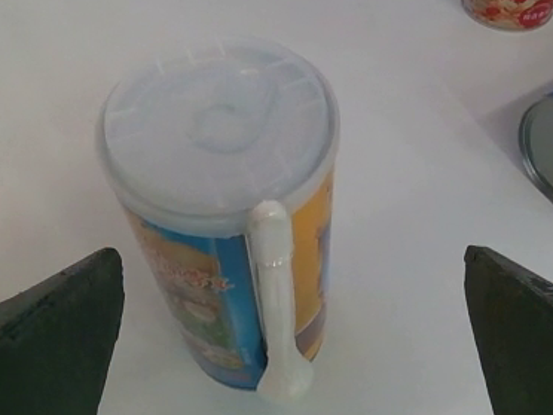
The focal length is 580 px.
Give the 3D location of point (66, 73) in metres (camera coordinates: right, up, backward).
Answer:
(-0.135, 0.086, -0.374)

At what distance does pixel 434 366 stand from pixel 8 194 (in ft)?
0.788

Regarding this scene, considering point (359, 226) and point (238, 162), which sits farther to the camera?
point (359, 226)

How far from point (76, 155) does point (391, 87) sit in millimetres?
193

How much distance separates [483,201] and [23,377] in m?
0.259

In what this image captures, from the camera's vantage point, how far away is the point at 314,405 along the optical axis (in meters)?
0.250

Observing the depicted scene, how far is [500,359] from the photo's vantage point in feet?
0.403

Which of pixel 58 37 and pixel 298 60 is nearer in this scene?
pixel 298 60

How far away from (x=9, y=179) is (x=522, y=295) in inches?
11.56

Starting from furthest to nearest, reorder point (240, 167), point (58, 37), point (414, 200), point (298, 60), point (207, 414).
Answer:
point (58, 37) > point (414, 200) > point (207, 414) > point (298, 60) > point (240, 167)

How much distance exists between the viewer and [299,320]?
20.8 centimetres

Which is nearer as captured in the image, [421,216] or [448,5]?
[421,216]

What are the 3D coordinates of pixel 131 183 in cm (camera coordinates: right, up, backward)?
(-3.6, 0.6, -14.7)

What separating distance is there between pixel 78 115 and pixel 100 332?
246 mm

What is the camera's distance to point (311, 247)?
17.2cm

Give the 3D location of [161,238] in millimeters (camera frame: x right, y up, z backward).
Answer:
(-30, -8, -154)

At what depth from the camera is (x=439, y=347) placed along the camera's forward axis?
0.262 meters

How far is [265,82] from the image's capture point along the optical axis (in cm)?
16.1

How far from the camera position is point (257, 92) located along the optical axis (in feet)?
0.522

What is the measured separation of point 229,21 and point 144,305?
0.699 feet

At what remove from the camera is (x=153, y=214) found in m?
0.145

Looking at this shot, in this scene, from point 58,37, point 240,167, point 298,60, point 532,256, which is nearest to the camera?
point 240,167

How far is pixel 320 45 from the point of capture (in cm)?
38.0
